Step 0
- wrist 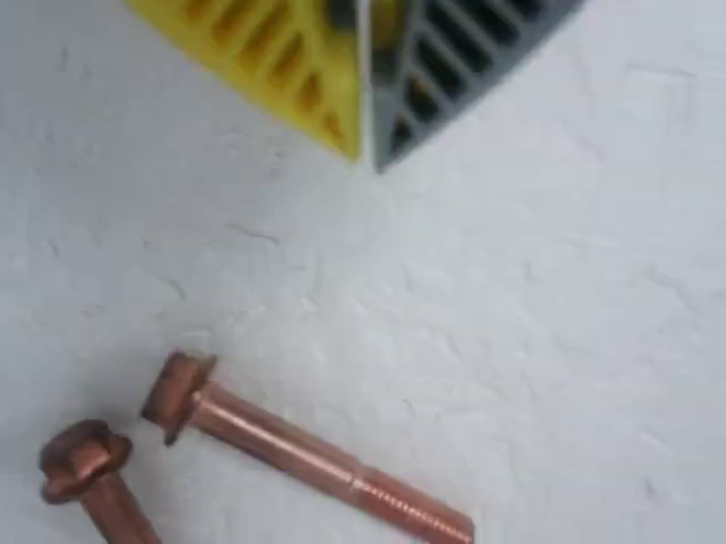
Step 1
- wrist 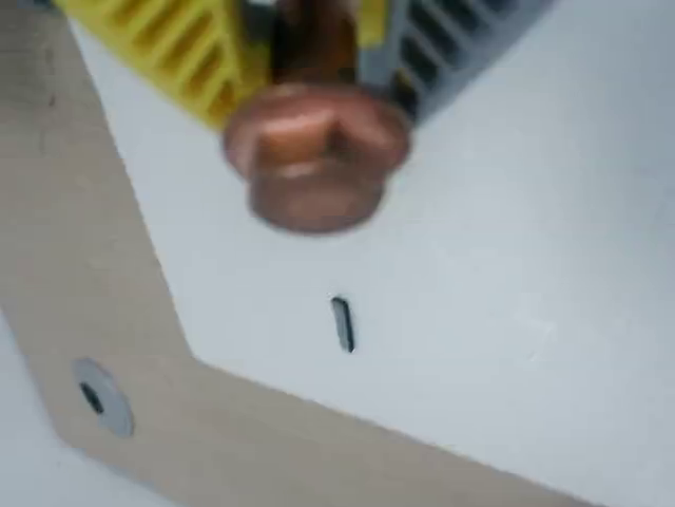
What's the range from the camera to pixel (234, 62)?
~9.4 centimetres
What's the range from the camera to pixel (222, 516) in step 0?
~18.5 centimetres
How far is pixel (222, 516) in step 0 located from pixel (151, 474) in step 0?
~3.1 centimetres
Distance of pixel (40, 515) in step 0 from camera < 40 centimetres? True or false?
True
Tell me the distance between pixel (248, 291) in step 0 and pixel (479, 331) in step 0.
~8.8 centimetres
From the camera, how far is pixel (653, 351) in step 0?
~19.5 centimetres
